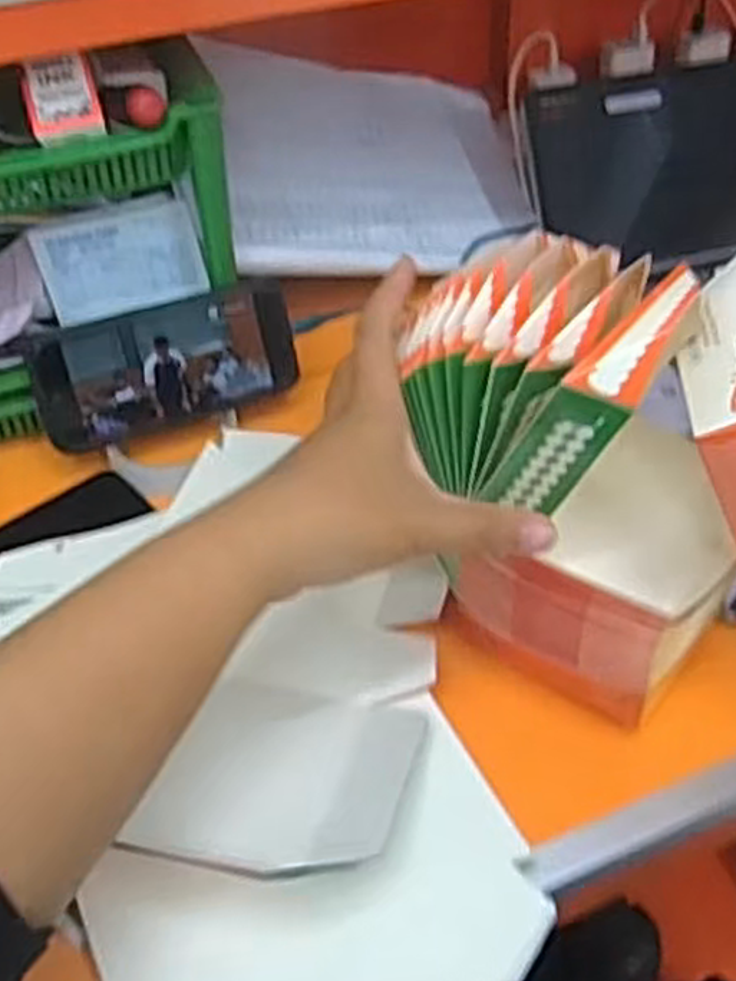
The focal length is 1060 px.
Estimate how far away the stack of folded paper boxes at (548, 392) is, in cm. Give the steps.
Edges: (569, 237), (501, 504)
Real span ≈ 12.7 cm
Apparent span = sqrt((569 - 501)^2 + (504 - 237)^2) = 276 px
Distance = focal length * real span / apparent span = 1060 * 12.7 / 276 = 48.8 cm
